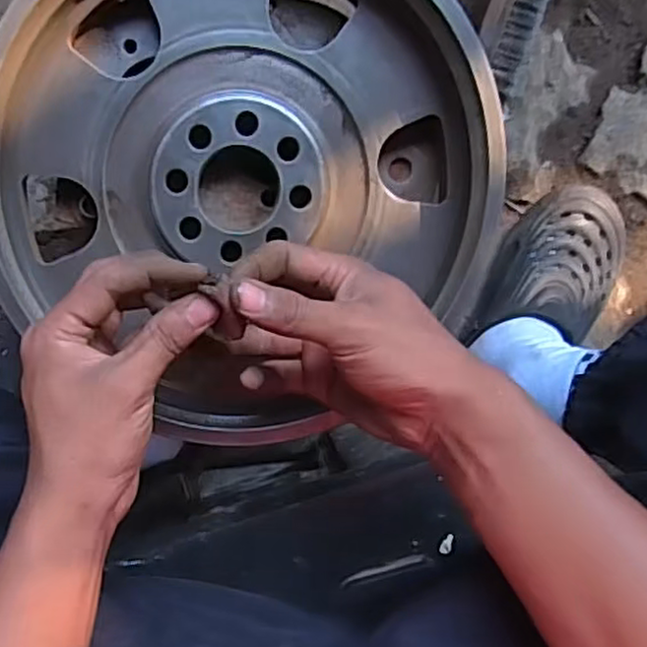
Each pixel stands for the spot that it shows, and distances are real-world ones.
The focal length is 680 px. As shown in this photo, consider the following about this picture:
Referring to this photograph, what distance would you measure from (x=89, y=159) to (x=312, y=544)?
0.977ft

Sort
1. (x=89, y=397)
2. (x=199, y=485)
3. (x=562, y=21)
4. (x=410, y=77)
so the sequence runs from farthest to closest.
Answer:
(x=562, y=21) → (x=199, y=485) → (x=410, y=77) → (x=89, y=397)

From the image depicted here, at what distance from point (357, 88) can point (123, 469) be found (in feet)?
0.881

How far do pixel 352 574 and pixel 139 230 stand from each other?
0.918ft

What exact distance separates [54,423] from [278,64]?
254 mm

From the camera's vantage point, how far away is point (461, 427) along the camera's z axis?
13.40 inches

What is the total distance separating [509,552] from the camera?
336 millimetres

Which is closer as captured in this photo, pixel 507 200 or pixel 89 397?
pixel 89 397

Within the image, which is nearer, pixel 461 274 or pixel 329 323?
pixel 329 323

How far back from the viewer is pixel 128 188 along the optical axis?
1.356ft

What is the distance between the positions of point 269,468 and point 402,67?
1.264ft

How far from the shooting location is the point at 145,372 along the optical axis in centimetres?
31.1

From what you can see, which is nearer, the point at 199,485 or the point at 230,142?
the point at 230,142

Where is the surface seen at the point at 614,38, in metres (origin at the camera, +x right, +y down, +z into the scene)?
(0.278, -0.275, 0.733)

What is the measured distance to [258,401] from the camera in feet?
1.410

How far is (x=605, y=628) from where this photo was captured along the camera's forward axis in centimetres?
30.7

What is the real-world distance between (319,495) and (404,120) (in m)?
0.253

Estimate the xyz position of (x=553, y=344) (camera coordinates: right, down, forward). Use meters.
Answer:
(0.189, 0.019, 0.600)

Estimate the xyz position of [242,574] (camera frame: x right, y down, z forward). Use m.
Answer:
(-0.058, 0.179, 0.467)

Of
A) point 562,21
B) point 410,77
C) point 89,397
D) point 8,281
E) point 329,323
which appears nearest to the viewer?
point 89,397

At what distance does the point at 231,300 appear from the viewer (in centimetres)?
32.3

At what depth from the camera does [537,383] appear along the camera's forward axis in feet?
1.915

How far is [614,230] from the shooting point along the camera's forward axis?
27.06 inches
